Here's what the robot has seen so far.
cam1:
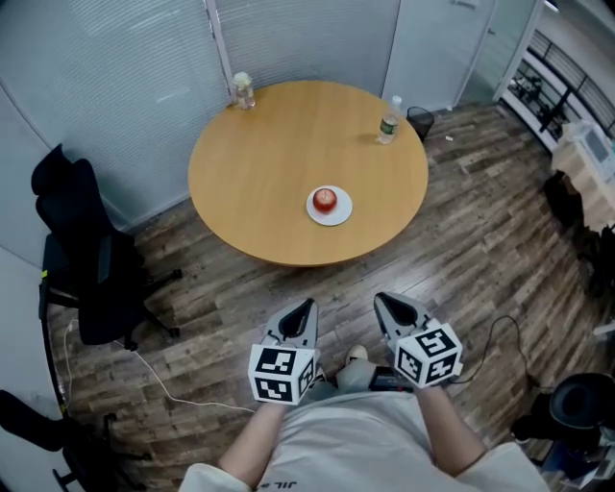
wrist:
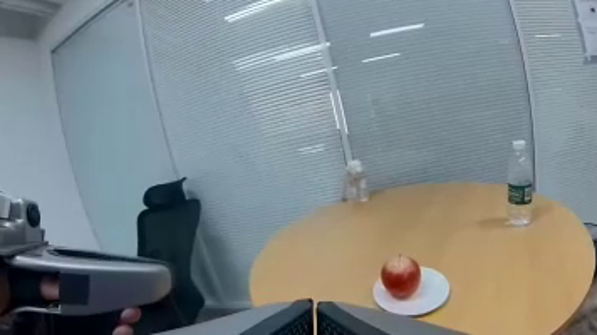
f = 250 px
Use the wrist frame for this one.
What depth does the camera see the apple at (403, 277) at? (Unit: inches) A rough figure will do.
17 inches
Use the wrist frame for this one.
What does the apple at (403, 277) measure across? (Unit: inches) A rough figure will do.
3 inches
